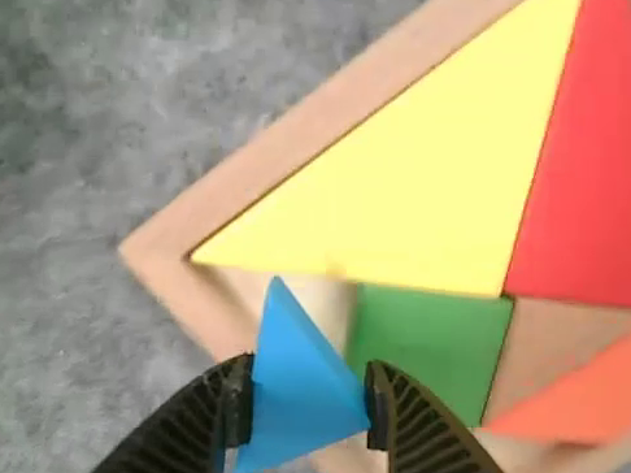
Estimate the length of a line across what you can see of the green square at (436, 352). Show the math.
Physical size ≈ 3.6 cm
Endpoints: (350, 337), (498, 364)
Apparent size = sqrt((498 - 350)^2 + (364 - 337)^2) = 150 px
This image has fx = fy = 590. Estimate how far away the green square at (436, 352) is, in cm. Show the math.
Depth = focal length * physical size / apparent size = 590 * 3.6 / 150 = 14.2 cm
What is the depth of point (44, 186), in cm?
13.0
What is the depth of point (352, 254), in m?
0.127
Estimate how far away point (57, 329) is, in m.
0.142
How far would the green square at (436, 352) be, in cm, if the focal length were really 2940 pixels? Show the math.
Depth = focal length * physical size / apparent size = 2940 * 3.6 / 150 = 70.6 cm
